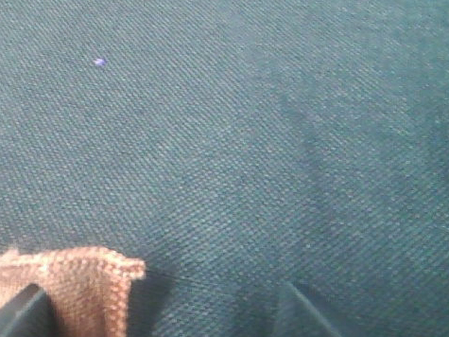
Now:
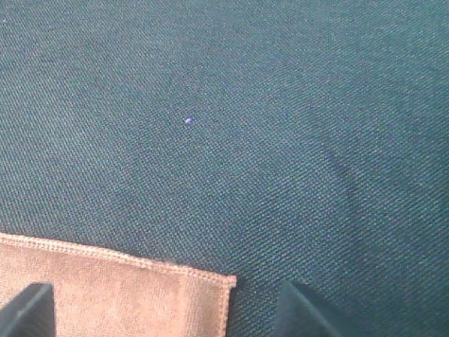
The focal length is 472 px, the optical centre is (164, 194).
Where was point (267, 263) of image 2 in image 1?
[200, 237]
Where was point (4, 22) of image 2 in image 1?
out of view
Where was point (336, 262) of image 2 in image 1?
[295, 233]
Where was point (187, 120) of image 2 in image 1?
[98, 62]
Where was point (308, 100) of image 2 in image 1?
[253, 38]
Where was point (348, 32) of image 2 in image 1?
out of view
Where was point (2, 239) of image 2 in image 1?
out of view
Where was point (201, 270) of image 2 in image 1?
[108, 250]
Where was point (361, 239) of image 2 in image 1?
[326, 201]
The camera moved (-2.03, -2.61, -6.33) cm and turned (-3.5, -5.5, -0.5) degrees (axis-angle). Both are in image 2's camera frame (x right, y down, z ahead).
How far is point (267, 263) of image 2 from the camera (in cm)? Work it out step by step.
Match in image 1: (200, 237)
Lens distortion: small
Corrected for the turn = (200, 237) rotated by (3.5, 5.5, 0.5) degrees = (246, 209)
Shift in y = 209 - 263 = -54 px
Pixels from centre = 209 - 194 = 15 px
Depth = (focal length * move down - pixels from centre * move ahead) / shift = (472 * (-2.61) - 15 * (-6.33)) / (-54) = (-1231.92 - (-94.95)) / (-54) = -1136.97 / (-54) = 21.1 cm
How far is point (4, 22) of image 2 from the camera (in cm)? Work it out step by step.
Match in image 1: out of view, so can't triangulate
Depth by eye ~ 31.4 cm
